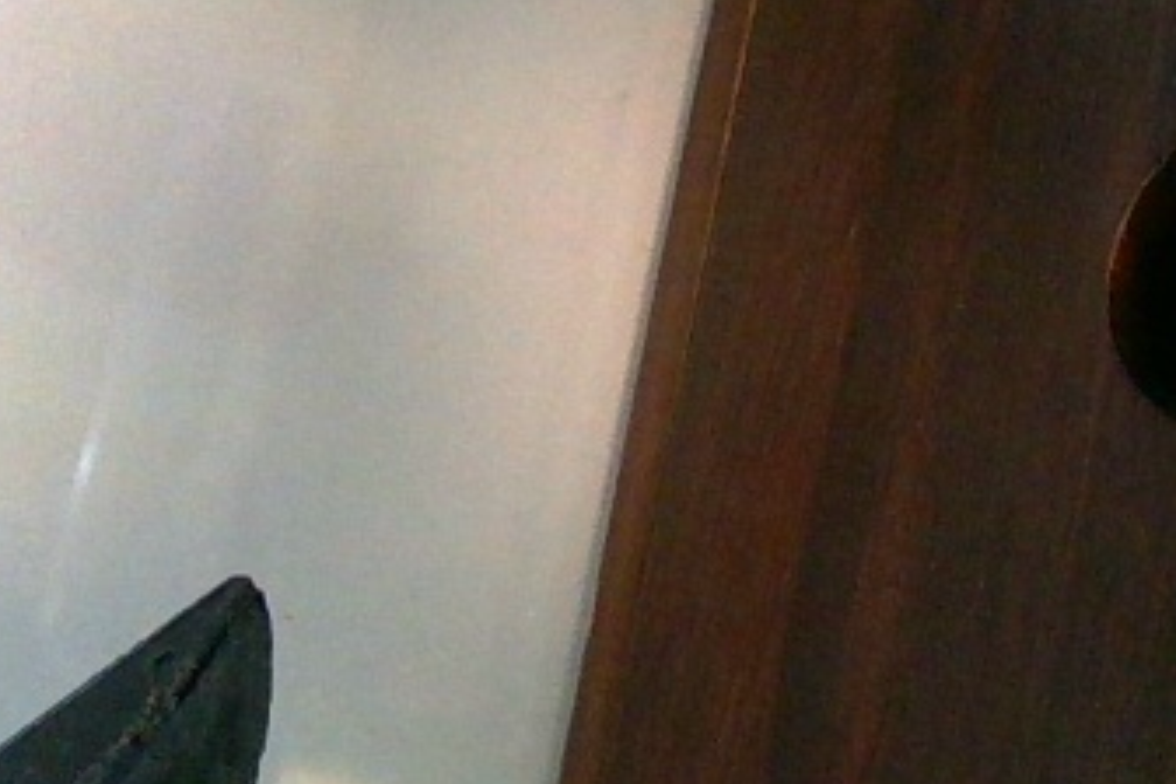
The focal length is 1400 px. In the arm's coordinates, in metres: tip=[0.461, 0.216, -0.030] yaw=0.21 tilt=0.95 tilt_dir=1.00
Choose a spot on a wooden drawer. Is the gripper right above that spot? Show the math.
Wooden drawer: pixel (943, 526)
Spot straight below the gripper: (132, 545)
Offset right in the image ≈ 0.069 m
Offset up in the image ≈ 0.005 m
Image right, in the arm's axes = (cos(yaw), sin(yaw)) = (cos(0.21), sin(0.21)) = (0.978, 0.208)
Image up, in the arm's axes = (-sin(yaw), cos(yaw)) = (-0.208, 0.978)
Move = offset right · image right + offset up · image up = 0.069 · (0.978, 0.208) + 0.005 · (-0.208, 0.978) = (0.066, 0.019) m
New position = tip + move = (0.461, 0.216) + (0.066, 0.019) = (0.527, 0.235) m
Distance to move = √(0.066² + 0.019²) = 0.069 m
Lined up (within 0.02 m)? 0.069 ≥ 0.02, so no
